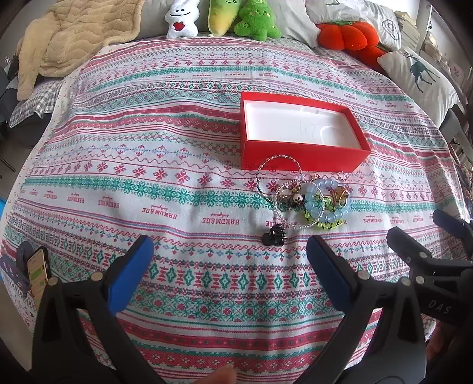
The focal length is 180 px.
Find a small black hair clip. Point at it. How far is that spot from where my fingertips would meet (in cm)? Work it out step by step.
Where the fingertips would meet: at (228, 233), depth ~ 13.1 cm
Small black hair clip: at (275, 235), depth ~ 18.2 cm
Forward = object depth - fingertip depth = 18.2 - 13.1 = 5.1 cm
Right of the fingertips ~ 4.9 cm
Down from the fingertips ~ 1.7 cm
Straight-line distance = sqrt(forward**2 + right**2 + down**2) = sqrt(5.1**2 + 4.9**2 + 1.7**2) = 7.3 cm
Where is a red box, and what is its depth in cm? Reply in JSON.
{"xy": [301, 159], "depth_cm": 21.4}
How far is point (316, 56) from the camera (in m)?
0.38
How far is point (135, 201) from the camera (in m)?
0.20
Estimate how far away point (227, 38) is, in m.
0.39
